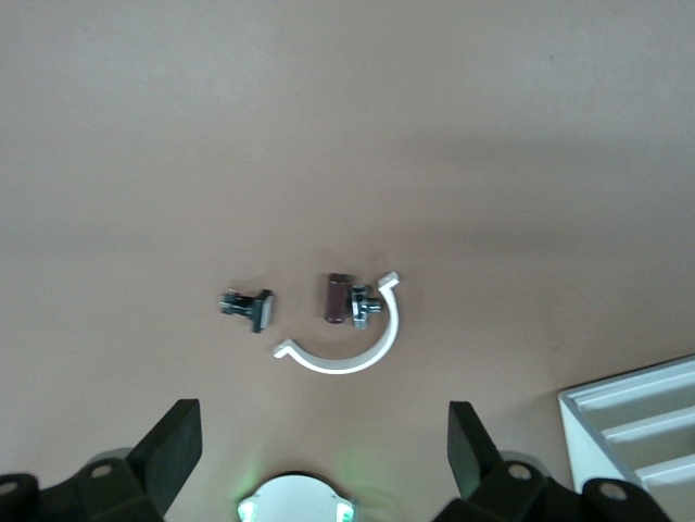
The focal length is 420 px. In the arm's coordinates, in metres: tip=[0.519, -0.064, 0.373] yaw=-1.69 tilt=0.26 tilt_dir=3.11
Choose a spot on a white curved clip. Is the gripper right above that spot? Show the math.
White curved clip: pixel (331, 367)
Spot straight below the gripper: (334, 212)
Error right in the image: about -0.011 m
Error up in the image: about -0.220 m
Image right, in the arm's axes = (cos(yaw), sin(yaw)) = (cos(-1.69), sin(-1.69)) = (-0.119, -0.993)
Image up, in the arm's axes = (-sin(yaw), cos(yaw)) = (0.993, -0.119)
Move = error right * image right + error up * image up = -0.011 * (-0.119, -0.993) + (-0.220) * (0.993, -0.119) = (-0.217, 0.037) m
Goal = tip + move = (0.519, -0.064) + (-0.217, 0.037) = (0.302, -0.027) m
Distance to move = sqrt((-0.217)^2 + 0.037^2) = 0.220 m
Lined up (within 0.02 m)? 0.220 >= 0.02, so no
